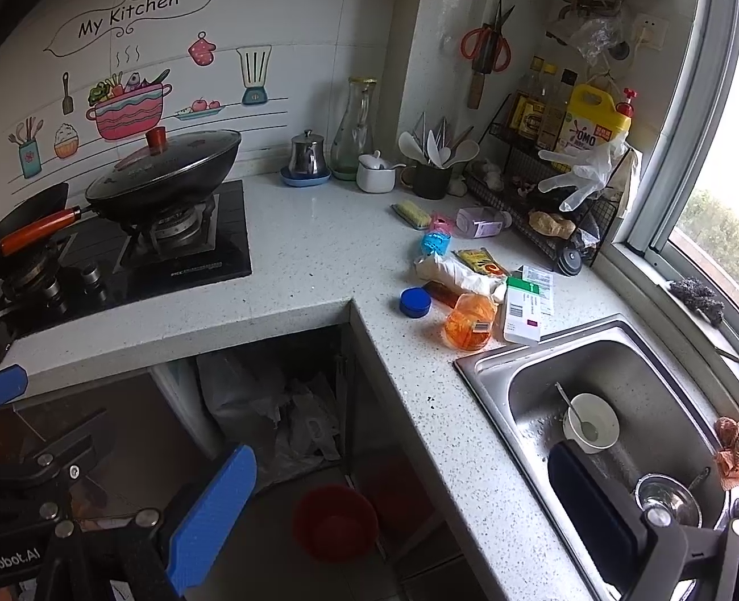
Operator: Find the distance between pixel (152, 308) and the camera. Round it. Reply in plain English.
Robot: Estimated at 45 centimetres.
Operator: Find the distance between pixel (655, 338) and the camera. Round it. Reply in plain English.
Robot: Estimated at 51 centimetres.
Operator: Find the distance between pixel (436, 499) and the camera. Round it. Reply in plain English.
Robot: Estimated at 31 centimetres.
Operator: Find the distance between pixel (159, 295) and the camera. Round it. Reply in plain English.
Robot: Estimated at 48 centimetres.
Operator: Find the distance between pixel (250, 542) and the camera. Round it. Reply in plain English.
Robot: Estimated at 83 centimetres.
